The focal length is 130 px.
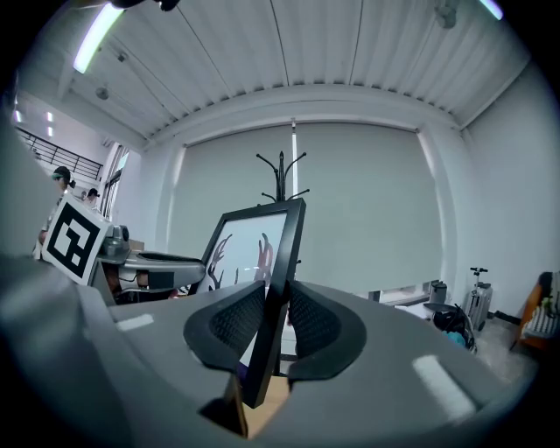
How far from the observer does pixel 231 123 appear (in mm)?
1459

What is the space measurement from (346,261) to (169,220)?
231.2cm

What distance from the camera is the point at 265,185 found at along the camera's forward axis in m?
1.38

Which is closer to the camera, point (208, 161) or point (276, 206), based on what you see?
point (276, 206)

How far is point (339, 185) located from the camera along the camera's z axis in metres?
1.24

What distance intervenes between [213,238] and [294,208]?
5.56 inches

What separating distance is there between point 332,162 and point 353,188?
35.4cm

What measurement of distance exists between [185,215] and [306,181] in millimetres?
1591

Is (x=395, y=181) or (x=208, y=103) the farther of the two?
(x=208, y=103)

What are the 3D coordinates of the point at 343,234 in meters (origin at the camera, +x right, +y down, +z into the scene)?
(0.604, 0.147, 1.165)

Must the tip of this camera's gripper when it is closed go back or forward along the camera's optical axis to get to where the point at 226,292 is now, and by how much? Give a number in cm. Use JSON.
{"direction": "back", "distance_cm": 2.0}

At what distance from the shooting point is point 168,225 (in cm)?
160.1

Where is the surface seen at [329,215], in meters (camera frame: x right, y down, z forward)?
(0.481, -0.034, 1.216)

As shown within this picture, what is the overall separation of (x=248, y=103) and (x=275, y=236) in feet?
6.09

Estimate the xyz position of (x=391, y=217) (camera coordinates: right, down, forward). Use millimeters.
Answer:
(1122, -18, 1087)

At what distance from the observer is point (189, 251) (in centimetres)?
148.0

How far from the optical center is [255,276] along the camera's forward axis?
0.395 ft

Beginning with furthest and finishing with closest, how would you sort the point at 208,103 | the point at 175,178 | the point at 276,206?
the point at 175,178 > the point at 208,103 > the point at 276,206

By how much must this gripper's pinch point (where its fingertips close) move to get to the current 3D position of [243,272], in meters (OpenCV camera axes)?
(-0.030, 0.002, 0.023)

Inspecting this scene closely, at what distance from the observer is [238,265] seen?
139mm

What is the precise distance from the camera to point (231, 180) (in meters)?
1.48

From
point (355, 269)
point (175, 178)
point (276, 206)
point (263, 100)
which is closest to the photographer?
point (276, 206)

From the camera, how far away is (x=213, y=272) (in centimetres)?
15.2

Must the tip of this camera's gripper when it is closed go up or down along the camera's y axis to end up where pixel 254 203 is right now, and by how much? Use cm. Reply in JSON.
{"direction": "up", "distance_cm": 22.0}

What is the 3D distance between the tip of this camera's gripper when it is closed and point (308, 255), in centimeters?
116.8

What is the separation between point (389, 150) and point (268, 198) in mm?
1522
